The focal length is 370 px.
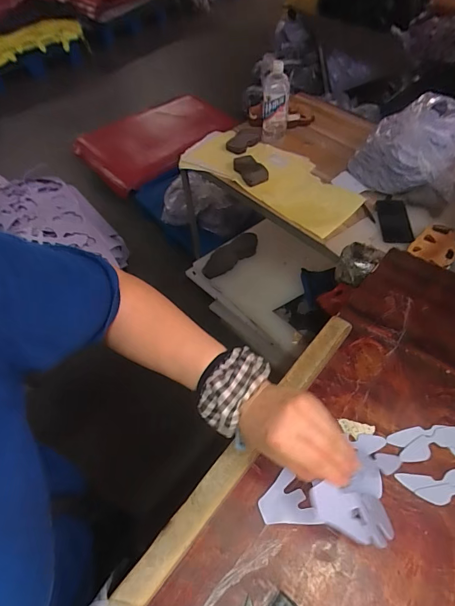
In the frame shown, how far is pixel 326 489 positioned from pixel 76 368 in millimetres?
1358

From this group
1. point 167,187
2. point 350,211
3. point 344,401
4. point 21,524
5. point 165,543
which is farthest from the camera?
point 167,187

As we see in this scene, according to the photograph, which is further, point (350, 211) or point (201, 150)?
point (201, 150)

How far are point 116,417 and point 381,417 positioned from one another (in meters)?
1.197

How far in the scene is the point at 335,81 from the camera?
230.8 centimetres

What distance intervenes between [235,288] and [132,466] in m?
0.767

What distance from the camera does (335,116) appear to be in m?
1.287

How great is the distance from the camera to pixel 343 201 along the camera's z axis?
1.034m

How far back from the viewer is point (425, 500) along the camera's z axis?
0.397 m

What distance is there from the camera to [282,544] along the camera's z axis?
38.2 cm

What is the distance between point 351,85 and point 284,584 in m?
2.636

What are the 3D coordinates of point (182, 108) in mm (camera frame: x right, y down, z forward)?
(-257, -1124, 2243)

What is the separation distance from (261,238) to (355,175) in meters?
0.515

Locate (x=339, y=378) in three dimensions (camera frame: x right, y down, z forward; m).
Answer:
(0.158, 0.108, 0.502)

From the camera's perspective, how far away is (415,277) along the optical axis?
60.4 cm

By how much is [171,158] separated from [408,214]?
53.60 inches

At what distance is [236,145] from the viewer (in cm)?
118.9

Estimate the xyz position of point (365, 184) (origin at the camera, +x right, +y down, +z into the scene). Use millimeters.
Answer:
(399, -338, 1067)

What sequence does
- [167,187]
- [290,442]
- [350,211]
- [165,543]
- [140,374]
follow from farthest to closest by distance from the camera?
[167,187]
[140,374]
[350,211]
[165,543]
[290,442]

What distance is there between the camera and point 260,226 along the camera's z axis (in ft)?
5.048

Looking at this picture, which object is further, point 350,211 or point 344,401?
point 350,211

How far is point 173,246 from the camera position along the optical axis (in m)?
1.838

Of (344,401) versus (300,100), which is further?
(300,100)
